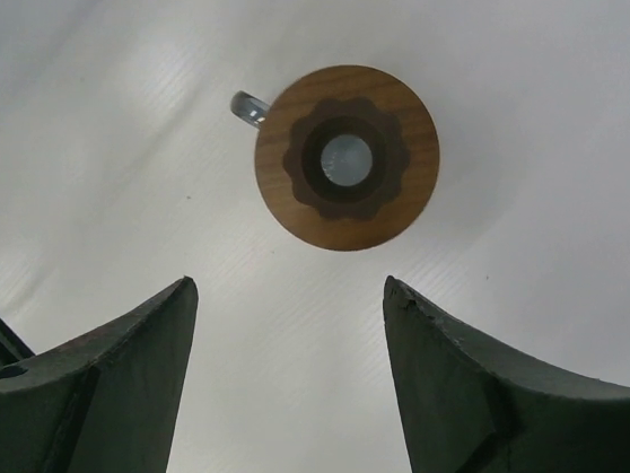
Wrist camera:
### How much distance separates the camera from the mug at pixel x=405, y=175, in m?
0.237

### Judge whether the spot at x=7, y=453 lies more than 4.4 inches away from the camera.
No

